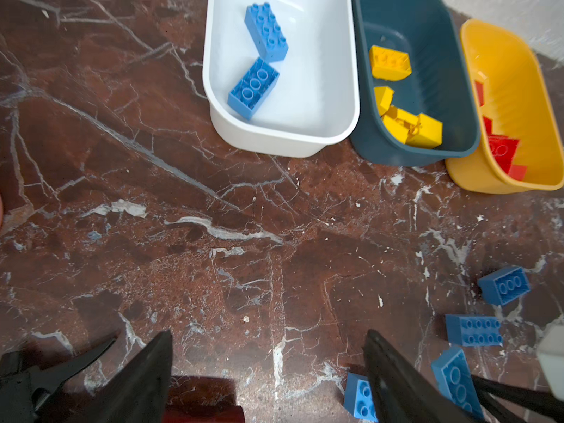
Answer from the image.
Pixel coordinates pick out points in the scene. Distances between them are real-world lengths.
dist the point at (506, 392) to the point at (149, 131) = 39.2cm
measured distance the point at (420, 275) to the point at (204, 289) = 27.5cm
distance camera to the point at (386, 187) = 33.7cm
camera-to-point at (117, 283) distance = 20.9cm
